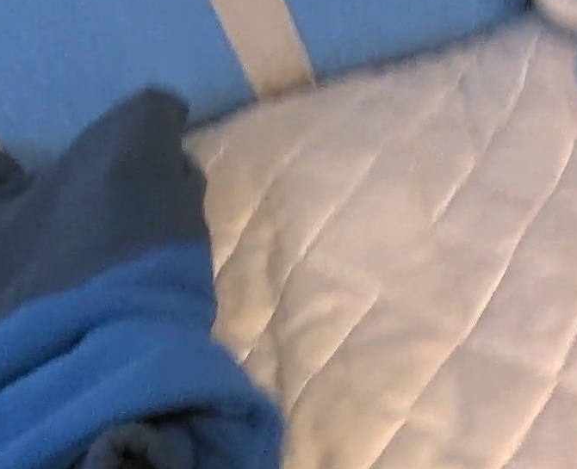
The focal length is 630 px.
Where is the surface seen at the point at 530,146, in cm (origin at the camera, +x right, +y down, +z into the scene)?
(13.0, -5.1, 32.7)

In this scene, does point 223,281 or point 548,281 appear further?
point 223,281

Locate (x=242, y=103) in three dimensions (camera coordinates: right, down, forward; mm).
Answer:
(-28, -86, 417)

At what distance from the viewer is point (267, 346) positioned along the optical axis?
11.34 inches

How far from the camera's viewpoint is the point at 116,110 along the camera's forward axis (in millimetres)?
342

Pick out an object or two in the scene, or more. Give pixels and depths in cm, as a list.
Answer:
- garment (9, 385): 24.6 cm

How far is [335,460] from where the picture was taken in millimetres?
237

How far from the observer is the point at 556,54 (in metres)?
0.36

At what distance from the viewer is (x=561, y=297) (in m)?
0.26

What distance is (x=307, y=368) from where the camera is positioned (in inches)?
10.66

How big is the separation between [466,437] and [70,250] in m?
0.19

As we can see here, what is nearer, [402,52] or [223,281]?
[223,281]

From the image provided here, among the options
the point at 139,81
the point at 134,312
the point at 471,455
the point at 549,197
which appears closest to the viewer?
the point at 471,455

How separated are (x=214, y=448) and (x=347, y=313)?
0.10 m

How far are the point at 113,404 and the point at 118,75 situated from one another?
0.814ft

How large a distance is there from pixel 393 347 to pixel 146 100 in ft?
0.62

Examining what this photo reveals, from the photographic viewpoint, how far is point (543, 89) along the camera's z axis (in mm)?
351

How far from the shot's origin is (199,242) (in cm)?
30.3
